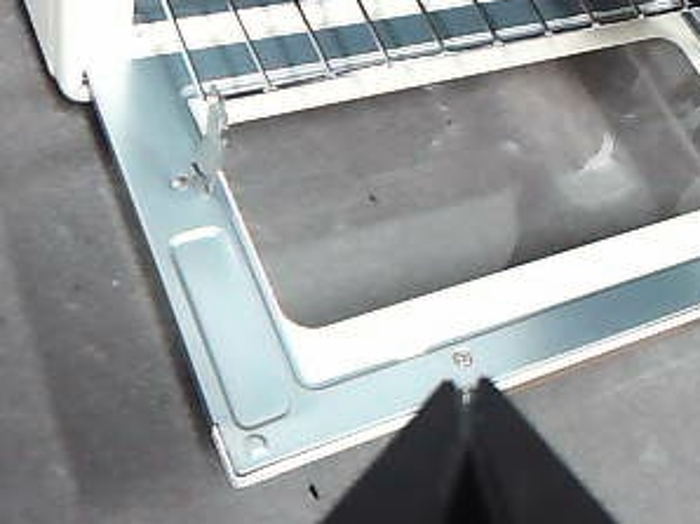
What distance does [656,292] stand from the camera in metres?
0.39

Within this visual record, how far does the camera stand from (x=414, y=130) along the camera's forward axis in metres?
0.46

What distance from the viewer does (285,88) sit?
40.8 centimetres

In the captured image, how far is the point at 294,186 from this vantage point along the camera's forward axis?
17.08 inches

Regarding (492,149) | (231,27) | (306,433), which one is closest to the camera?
(306,433)

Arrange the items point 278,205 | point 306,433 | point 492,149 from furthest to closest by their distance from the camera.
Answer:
point 492,149, point 278,205, point 306,433

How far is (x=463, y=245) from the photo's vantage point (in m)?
0.44

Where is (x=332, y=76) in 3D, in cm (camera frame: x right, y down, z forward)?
(-0.7, -7.2, 41.4)

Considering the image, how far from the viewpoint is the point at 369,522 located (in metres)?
0.09

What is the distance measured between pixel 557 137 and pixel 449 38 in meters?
0.07

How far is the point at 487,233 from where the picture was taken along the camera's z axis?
0.44 metres

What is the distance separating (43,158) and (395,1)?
0.15 metres

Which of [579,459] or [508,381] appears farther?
[579,459]

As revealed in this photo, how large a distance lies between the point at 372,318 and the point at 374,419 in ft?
0.12

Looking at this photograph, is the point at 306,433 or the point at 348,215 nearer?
the point at 306,433

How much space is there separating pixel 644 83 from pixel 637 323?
6.51 inches

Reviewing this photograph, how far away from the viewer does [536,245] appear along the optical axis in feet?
1.45

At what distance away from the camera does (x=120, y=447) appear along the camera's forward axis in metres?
0.37

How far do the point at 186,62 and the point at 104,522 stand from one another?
0.16 metres

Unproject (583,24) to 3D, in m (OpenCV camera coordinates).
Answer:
(0.104, -0.106, 0.463)

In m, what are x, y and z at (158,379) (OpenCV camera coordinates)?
(-0.065, 0.040, 0.383)

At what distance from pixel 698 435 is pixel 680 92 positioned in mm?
165

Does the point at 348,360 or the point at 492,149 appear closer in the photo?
the point at 348,360
